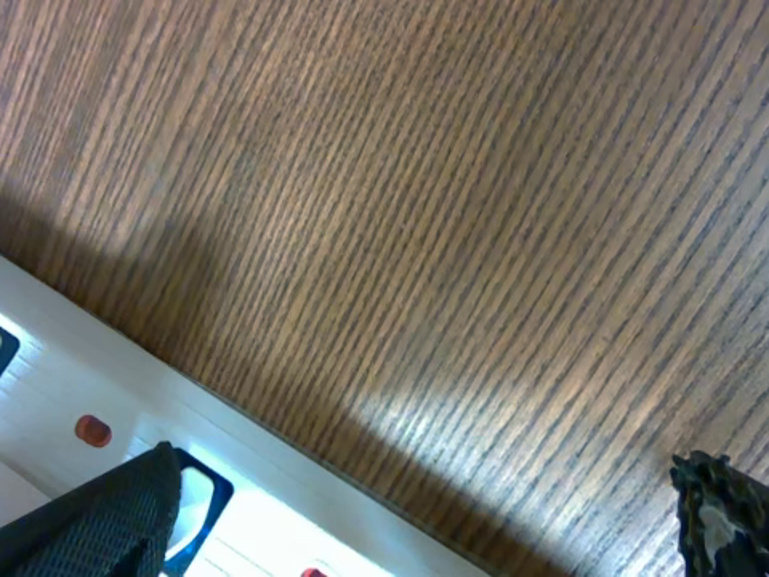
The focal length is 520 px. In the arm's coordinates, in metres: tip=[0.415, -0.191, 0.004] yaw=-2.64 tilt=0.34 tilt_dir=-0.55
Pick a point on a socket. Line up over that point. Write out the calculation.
Socket: pixel (68, 407)
Spot straight below the gripper: (444, 439)
Offset right in the image ≈ -0.074 m
Offset up in the image ≈ 0.009 m
Image right, in the arm's axes = (cos(yaw), sin(yaw)) = (cos(-2.64), sin(-2.64)) = (-0.877, -0.481)
Image up, in the arm's axes = (-sin(yaw), cos(yaw)) = (0.481, -0.877)
Move = offset right × image right + offset up × image up = -0.074 × (-0.877, -0.481) + 0.009 × (0.481, -0.877) = (0.069, 0.028) m
New position = tip + move = (0.415, -0.191) + (0.069, 0.028) = (0.484, -0.163) m
Distance to move = √(0.069² + 0.028²) = 0.074 m
Lined up already (within 0.02 m)? 0.074 ≥ 0.02, so no
